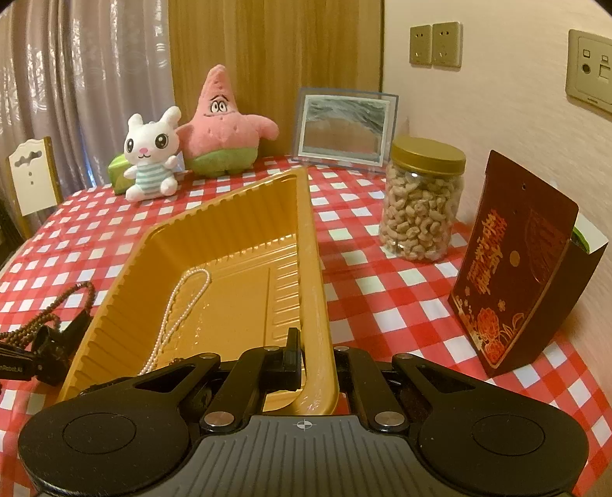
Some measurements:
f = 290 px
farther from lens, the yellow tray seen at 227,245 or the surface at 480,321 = the yellow tray seen at 227,245
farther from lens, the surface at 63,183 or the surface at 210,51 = the surface at 63,183
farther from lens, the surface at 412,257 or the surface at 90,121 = the surface at 90,121
